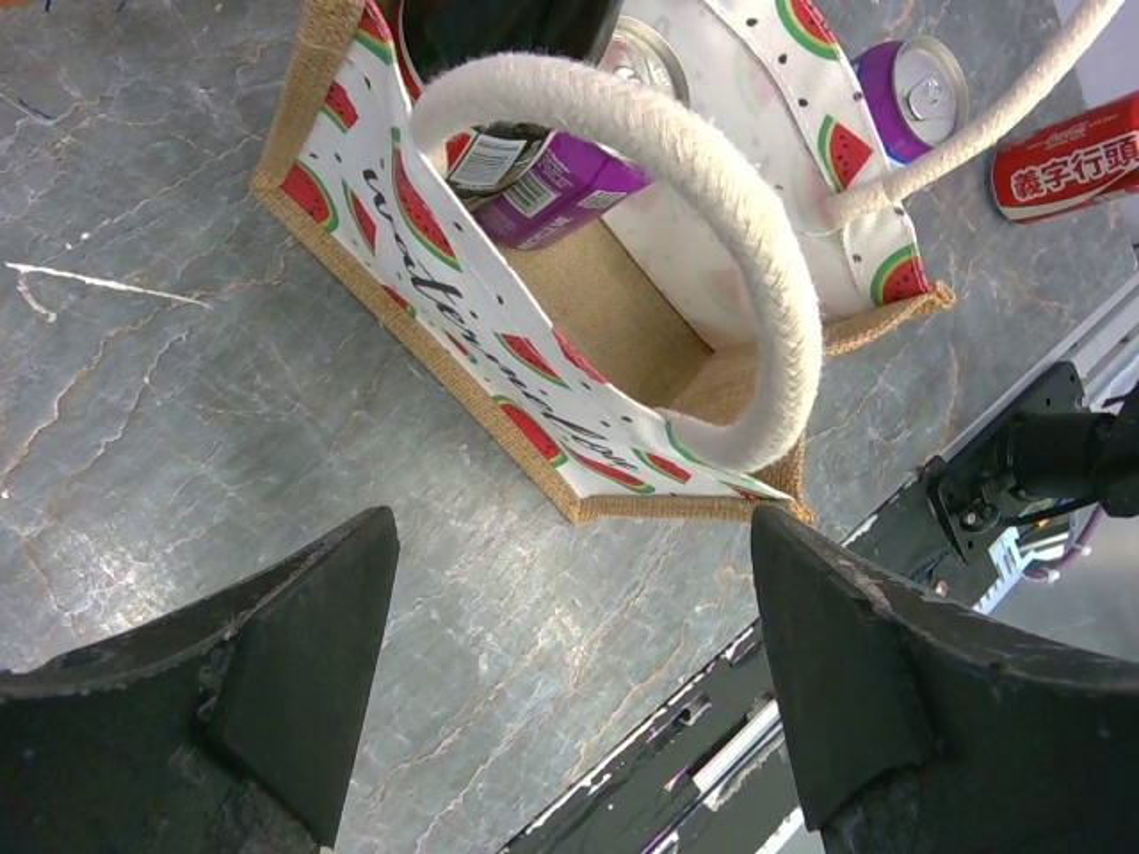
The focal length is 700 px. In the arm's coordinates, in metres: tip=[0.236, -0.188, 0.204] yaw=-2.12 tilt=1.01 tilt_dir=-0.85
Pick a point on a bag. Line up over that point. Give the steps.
Bag: at (566, 363)
Spot straight below the gripper: (393, 492)
Gap right in the picture ≈ 0.019 m
Gap up in the picture ≈ 0.040 m
Picture right, in the arm's axes = (cos(yaw), sin(yaw)) = (cos(-2.12), sin(-2.12)) = (-0.522, -0.853)
Picture up, in the arm's axes = (-sin(yaw), cos(yaw)) = (0.853, -0.522)
Move = gap right × picture right + gap up × picture up = 0.019 × (-0.522, -0.853) + 0.040 × (0.853, -0.522) = (0.024, -0.037) m
Goal = tip + move = (0.236, -0.188) + (0.024, -0.037) = (0.260, -0.225) m
Length of the move = √(0.024² + (-0.037)²) = 0.044 m
Already lined up (within 0.02 m)? 0.044 ≥ 0.02, so no
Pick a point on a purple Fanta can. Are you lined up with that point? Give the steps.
Purple Fanta can: at (575, 178)
Spot straight below the gripper: (393, 492)
Gap right in the picture ≈ 0.045 m
Gap up in the picture ≈ 0.119 m
Picture right, in the arm's axes = (cos(yaw), sin(yaw)) = (cos(-2.12), sin(-2.12)) = (-0.522, -0.853)
Picture up, in the arm's axes = (-sin(yaw), cos(yaw)) = (0.853, -0.522)
Move = gap right × picture right + gap up × picture up = 0.045 × (-0.522, -0.853) + 0.119 × (0.853, -0.522) = (0.078, -0.101) m
Goal = tip + move = (0.236, -0.188) + (0.078, -0.101) = (0.314, -0.289) m
Length of the move = √(0.078² + (-0.101)²) = 0.128 m
Lined up (within 0.02 m)? 0.128 ≥ 0.02, so no
